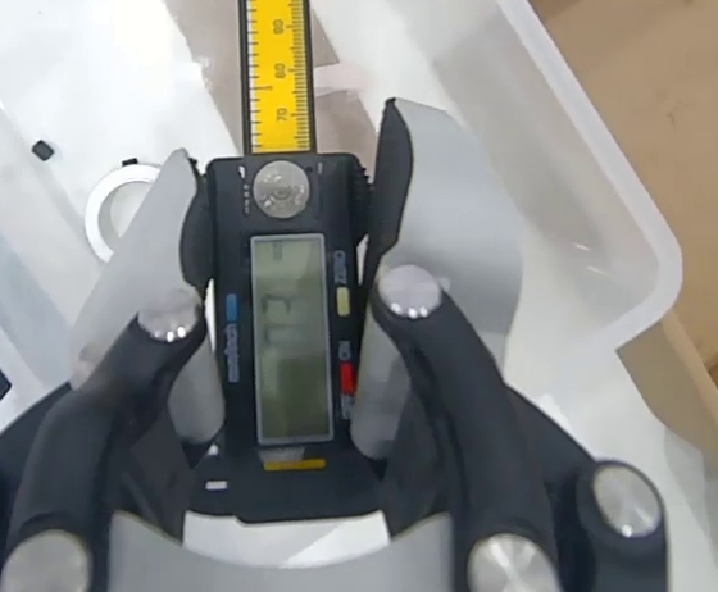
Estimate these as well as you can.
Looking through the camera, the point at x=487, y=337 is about 9.9 centimeters away.
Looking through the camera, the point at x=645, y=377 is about 30.3 centimeters away.
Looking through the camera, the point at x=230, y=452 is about 11.6 centimeters away.
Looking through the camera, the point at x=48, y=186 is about 25.8 centimeters away.
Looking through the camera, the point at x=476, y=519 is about 6.9 centimeters away.
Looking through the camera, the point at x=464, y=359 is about 8.4 centimeters away.
